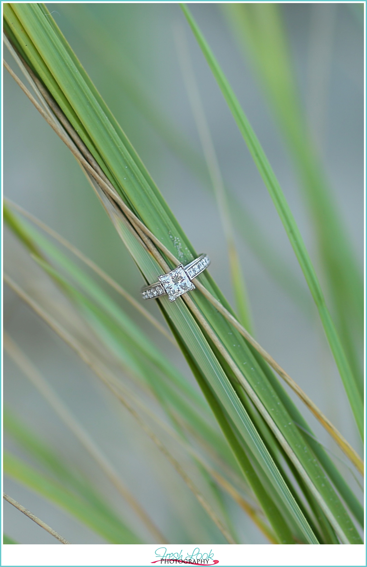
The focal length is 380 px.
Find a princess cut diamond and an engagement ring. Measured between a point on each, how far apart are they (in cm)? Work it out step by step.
Princess cut diamond: pixel (176, 283), depth ≈ 9.6 cm
Engagement ring: pixel (176, 280), depth ≈ 9.6 cm
Difference across the image ≈ 0.1 cm
Depth difference = 9.6 - 9.6 = 0.0 cm
Distance = √(difference across the image² + depth difference²) = √(0.1² + 0.0²) = 0.1 cm
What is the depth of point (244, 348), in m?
0.105
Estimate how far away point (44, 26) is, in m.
0.088
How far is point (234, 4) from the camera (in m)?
0.135
